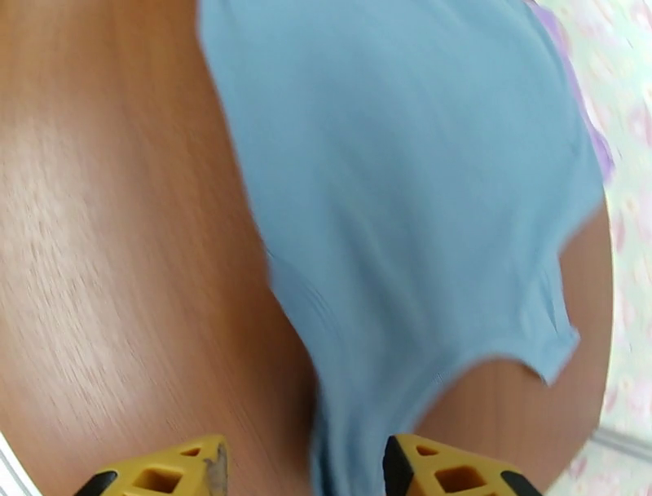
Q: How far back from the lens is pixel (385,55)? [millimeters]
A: 190 mm or so.
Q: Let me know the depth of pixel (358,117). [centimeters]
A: Around 18.6 cm.
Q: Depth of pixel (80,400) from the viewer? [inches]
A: Looks like 5.5 in.
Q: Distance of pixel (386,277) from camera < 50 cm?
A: Yes
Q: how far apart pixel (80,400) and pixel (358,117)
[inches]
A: Best guess: 8.9 in.
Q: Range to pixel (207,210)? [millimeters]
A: Around 161 mm.
